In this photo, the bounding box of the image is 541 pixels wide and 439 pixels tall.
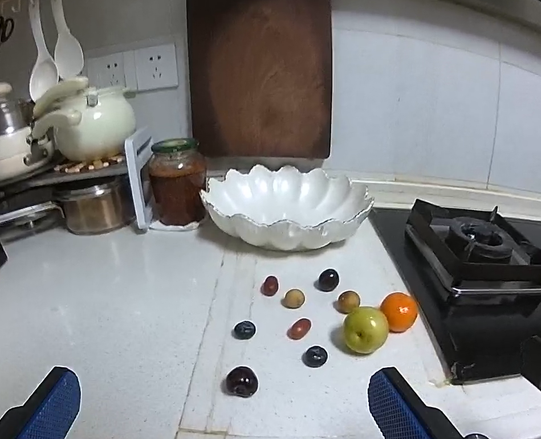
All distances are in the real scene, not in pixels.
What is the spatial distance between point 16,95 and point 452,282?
864mm

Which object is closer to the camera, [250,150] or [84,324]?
[84,324]

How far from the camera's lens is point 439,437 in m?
0.068

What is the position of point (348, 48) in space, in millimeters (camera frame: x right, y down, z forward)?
(161, -341, 626)

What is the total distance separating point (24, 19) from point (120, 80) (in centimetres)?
25.6

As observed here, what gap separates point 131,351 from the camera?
0.330 meters

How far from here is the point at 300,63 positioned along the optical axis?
61.4cm

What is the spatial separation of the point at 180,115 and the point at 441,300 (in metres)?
0.578

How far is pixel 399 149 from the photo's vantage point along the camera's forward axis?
710 millimetres

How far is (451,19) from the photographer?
0.584 m

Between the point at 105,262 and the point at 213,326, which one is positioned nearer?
the point at 213,326

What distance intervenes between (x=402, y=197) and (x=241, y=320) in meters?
0.506

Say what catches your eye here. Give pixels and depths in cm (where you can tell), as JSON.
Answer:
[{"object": "white scalloped bowl", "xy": [288, 219]}, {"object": "white counter", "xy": [92, 315], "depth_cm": 38.2}]

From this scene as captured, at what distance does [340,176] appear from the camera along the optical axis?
0.670m

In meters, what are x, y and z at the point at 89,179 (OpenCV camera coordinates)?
(-0.305, -0.077, 0.543)

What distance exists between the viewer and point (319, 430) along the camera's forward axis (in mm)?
253

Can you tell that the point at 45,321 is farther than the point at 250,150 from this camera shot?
No

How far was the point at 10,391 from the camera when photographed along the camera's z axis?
0.833 ft
